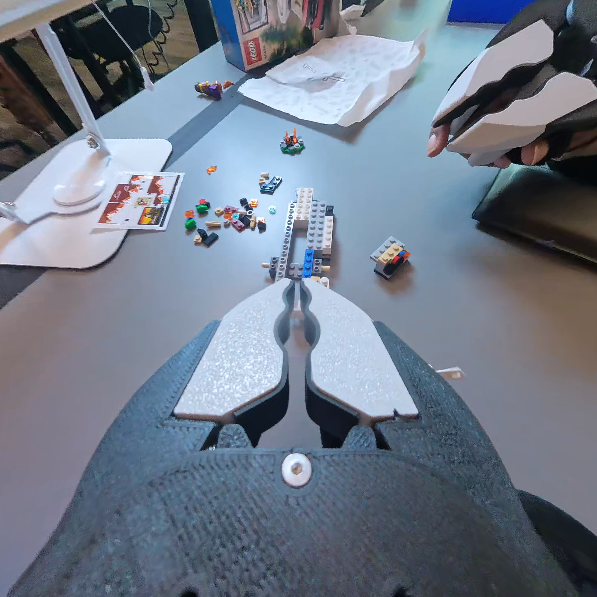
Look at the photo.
estimated 3D distance, the white booklet stand at pixel <64, 207> to the sticker sheet at pixel <139, 203>	86 mm.
the spot at <426, 381> vs the sticker sheet at pixel <139, 203> nearer camera	The spot at <426, 381>.
3D distance between the spot at <258, 349> and the spot at <179, 74>	616 mm.
farthest of the spot at <14, 269> and the spot at <446, 364>	The spot at <14, 269>.
